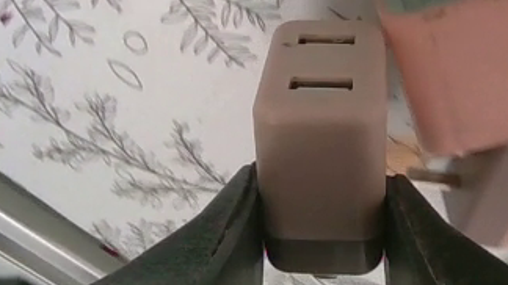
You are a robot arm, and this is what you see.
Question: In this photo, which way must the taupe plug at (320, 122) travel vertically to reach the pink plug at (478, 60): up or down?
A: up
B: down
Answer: A

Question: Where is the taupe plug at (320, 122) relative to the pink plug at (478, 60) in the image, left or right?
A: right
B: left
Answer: B

